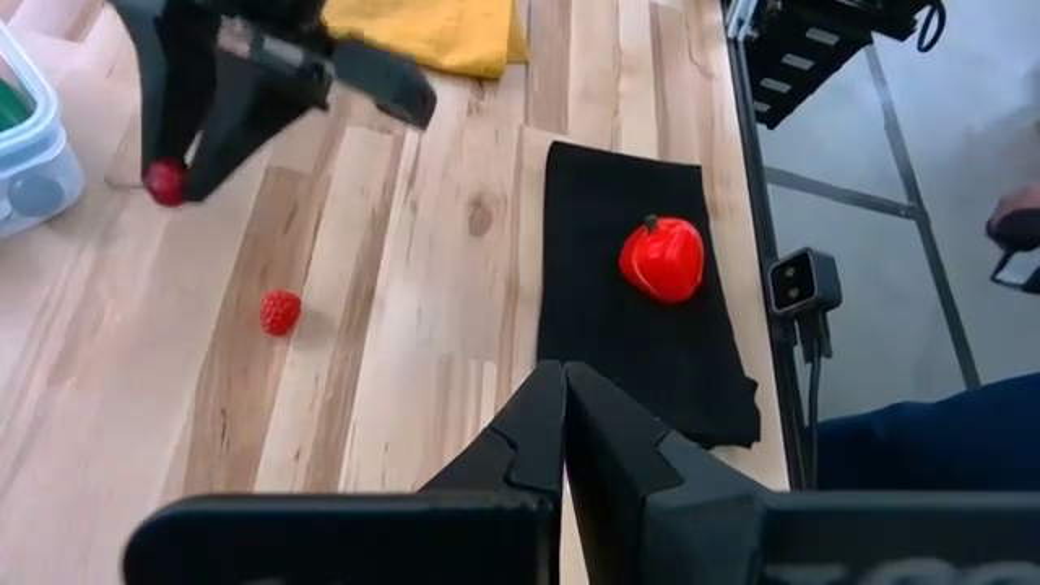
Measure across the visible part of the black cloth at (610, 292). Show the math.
Real size ≈ 14.1 cm
Edge pixels: (544, 289), (724, 298)
Size in pixels = √((724 − 544)² + (298 − 289)²) = 180 px
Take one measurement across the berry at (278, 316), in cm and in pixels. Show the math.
Real size ≈ 2.6 cm
Edge pixels: (275, 333), (285, 290)
Size in pixels = √((285 − 275)² + (333 − 290)²) = 44 px
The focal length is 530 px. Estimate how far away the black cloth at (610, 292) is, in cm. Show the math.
Distance from the camera = focal length × real size ÷ size in pixels = 530 × 14.1 ÷ 180 = 41.5 cm
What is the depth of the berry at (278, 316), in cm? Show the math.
Distance from the camera = focal length × real size ÷ size in pixels = 530 × 2.6 ÷ 44 = 31.3 cm
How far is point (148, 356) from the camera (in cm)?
29.8
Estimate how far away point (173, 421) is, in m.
0.289
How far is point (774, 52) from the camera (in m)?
0.714
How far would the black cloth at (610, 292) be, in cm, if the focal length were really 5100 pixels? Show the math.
Distance from the camera = focal length × real size ÷ size in pixels = 5100 × 14.1 ÷ 180 = 399.5 cm
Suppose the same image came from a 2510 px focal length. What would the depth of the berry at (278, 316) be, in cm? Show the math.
Distance from the camera = focal length × real size ÷ size in pixels = 2510 × 2.6 ÷ 44 = 148.3 cm
